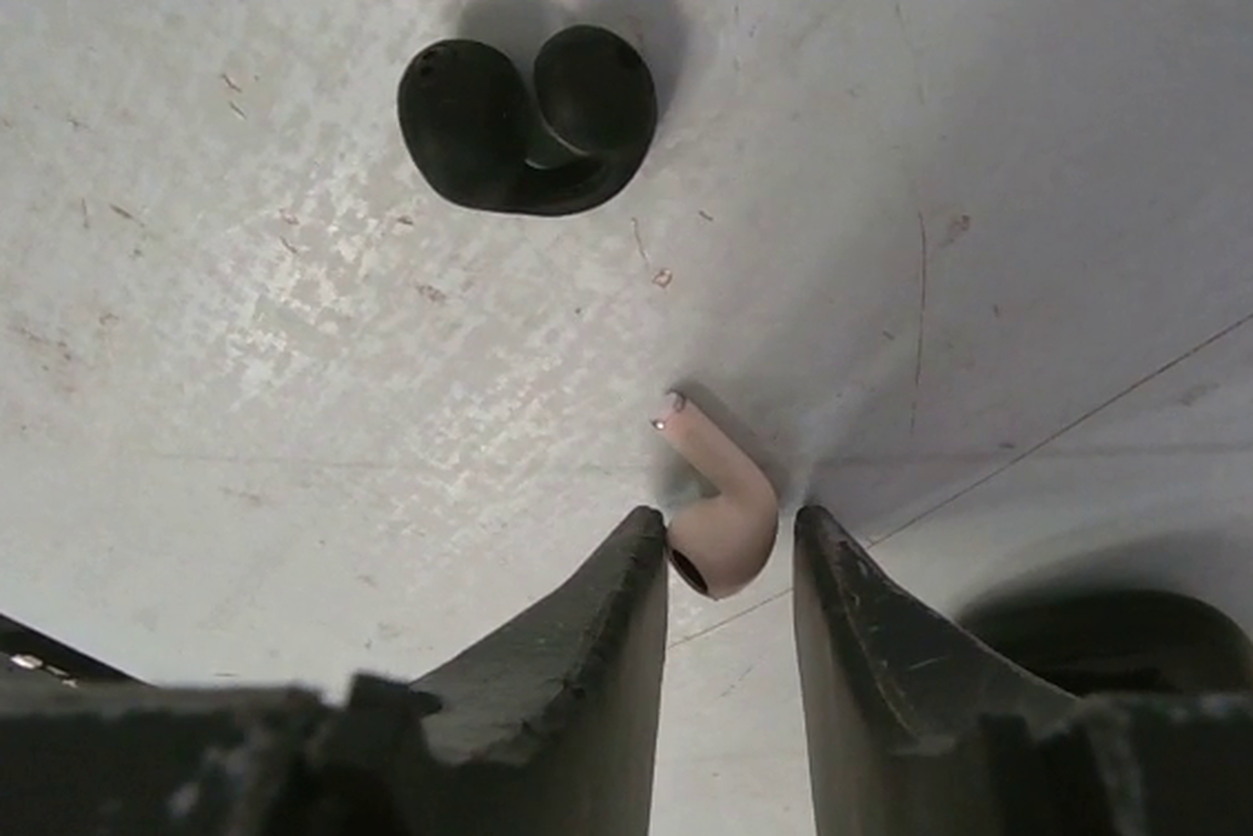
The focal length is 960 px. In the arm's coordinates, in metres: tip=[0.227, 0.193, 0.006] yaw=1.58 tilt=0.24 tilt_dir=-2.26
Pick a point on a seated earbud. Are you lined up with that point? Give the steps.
Seated earbud: at (726, 522)
Spot straight below the gripper: (726, 526)
Gap right in the image ≈ 0.001 m
Gap up in the image ≈ 0.007 m
Image right, in the arm's axes = (cos(yaw), sin(yaw)) = (cos(1.58), sin(1.58)) = (-0.009, 1.000)
Image up, in the arm's axes = (-sin(yaw), cos(yaw)) = (-1.000, -0.009)
Move = gap right × image right + gap up × image up = 0.001 × (-0.009, 1.000) + 0.007 × (-1.000, -0.009) = (-0.007, 0.001) m
New position = tip + move = (0.227, 0.193) + (-0.007, 0.001) = (0.220, 0.194) m
Distance to move = √((-0.007)² + 0.001²) = 0.007 m
Lined up (within 0.02 m)? 0.007 < 0.02, so yes
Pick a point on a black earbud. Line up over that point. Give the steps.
Black earbud: at (477, 134)
Spot straight below the gripper: (726, 526)
Gap right in the image ≈ -0.023 m
Gap up in the image ≈ 0.068 m
Image right, in the arm's axes = (cos(yaw), sin(yaw)) = (cos(1.58), sin(1.58)) = (-0.009, 1.000)
Image up, in the arm's axes = (-sin(yaw), cos(yaw)) = (-1.000, -0.009)
Move = gap right × image right + gap up × image up = -0.023 × (-0.009, 1.000) + 0.068 × (-1.000, -0.009) = (-0.068, -0.024) m
New position = tip + move = (0.227, 0.193) + (-0.068, -0.024) = (0.159, 0.169) m
Distance to move = √((-0.068)² + (-0.024)²) = 0.072 m
Lined up before moving (within 0.02 m)? 0.072 ≥ 0.02, so no
